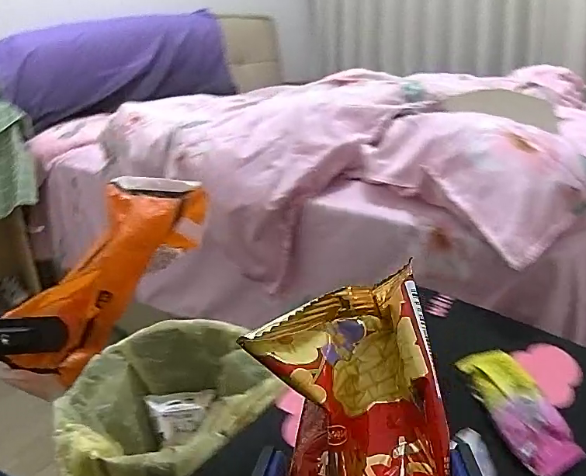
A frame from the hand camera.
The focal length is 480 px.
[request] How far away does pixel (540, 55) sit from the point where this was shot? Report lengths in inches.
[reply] ~77.0 inches.
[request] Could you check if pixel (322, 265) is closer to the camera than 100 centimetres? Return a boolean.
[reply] True
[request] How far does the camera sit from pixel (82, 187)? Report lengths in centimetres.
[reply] ~132.3 centimetres.
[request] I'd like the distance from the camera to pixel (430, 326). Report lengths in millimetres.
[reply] ~458 millimetres.
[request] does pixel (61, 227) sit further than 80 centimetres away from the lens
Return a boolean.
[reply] True
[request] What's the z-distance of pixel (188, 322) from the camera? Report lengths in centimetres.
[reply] ~52.0 centimetres.
